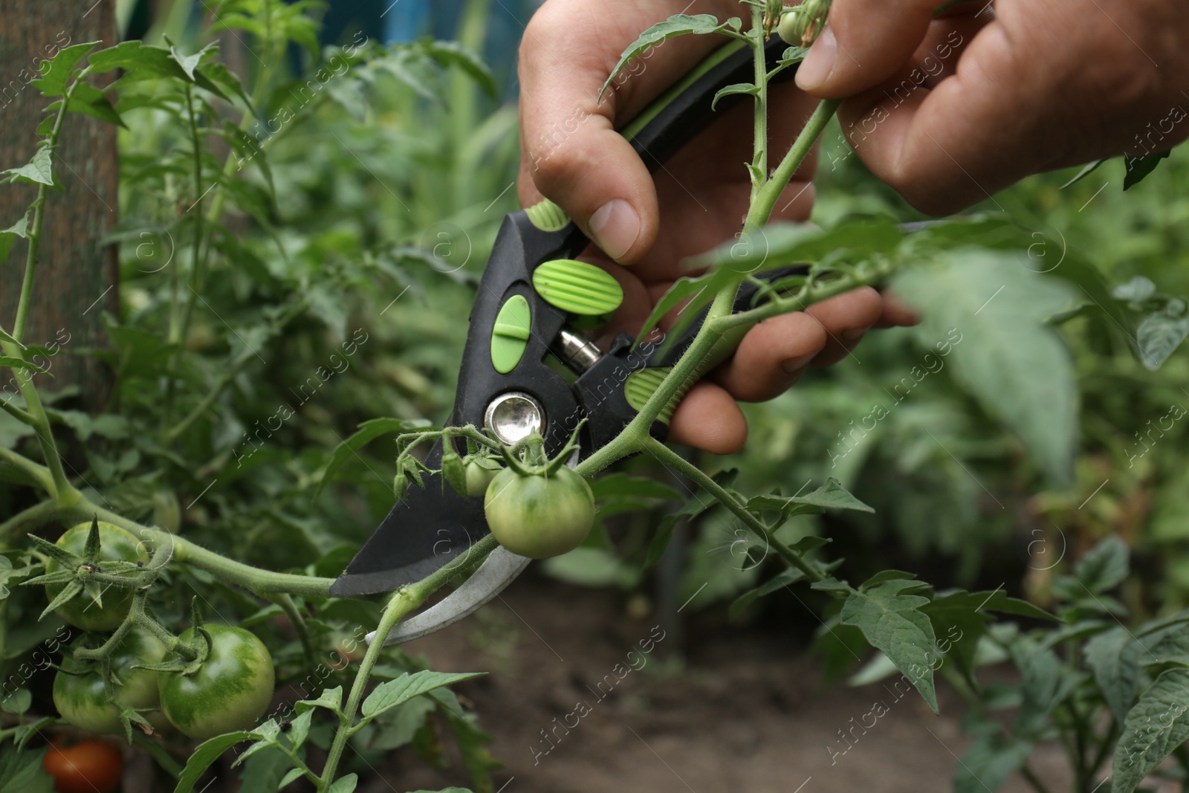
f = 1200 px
From the image, the width of the pruning shears is estimated at 0.06 metres.
The width of the green tomato @ column 220, row 685 is 0.03 metres.
From the look of it, the green tomato @ column 220, row 685 is 0.29 metres from the camera.
The physical width of the tomato cluster @ column 152, row 690 comes out to 0.06 metres.
